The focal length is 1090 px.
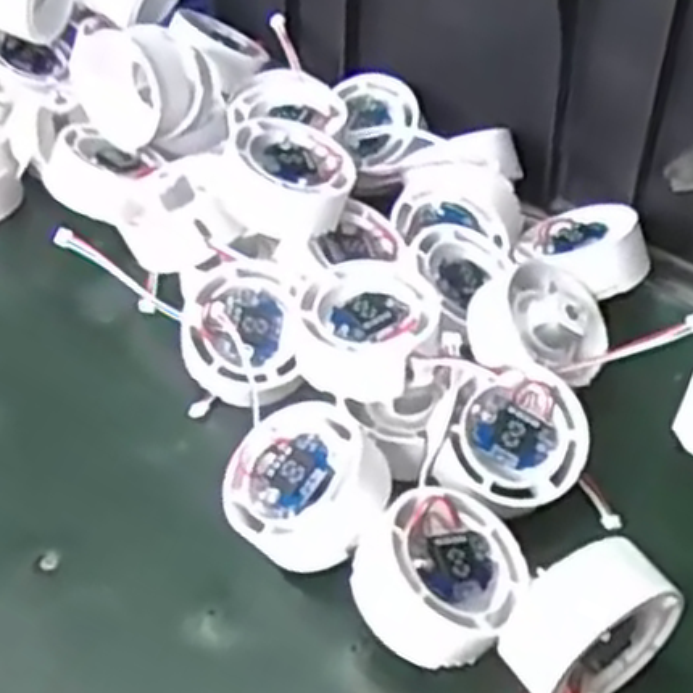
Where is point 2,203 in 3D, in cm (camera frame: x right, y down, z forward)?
(-16.5, -6.9, 52.5)

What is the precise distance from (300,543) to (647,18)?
0.791ft

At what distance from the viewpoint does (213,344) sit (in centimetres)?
42.8

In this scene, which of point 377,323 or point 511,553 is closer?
point 511,553

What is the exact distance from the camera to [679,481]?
1.357 feet

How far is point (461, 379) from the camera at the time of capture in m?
0.40

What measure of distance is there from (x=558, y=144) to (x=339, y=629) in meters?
0.25

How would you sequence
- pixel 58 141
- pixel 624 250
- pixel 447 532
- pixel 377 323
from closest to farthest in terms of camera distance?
pixel 447 532, pixel 377 323, pixel 624 250, pixel 58 141

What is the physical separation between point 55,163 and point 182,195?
0.08 metres

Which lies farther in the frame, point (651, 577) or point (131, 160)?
point (131, 160)

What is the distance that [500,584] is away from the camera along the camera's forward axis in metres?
0.36

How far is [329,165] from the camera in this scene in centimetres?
46.2

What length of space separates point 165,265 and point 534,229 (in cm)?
16.6

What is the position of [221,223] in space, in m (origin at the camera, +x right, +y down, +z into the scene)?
(-0.054, -0.053, 0.469)

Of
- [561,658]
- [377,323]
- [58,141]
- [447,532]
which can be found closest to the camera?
[561,658]

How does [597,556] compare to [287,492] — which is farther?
[287,492]

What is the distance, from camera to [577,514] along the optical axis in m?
0.40

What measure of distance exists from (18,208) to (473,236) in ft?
0.77

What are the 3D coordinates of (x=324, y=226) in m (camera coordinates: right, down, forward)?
(-0.009, -0.051, 0.460)

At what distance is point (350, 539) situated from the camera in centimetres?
36.6

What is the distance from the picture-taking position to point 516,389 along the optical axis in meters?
0.40

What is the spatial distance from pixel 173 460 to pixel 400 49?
9.93 inches

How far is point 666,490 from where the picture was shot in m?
0.41
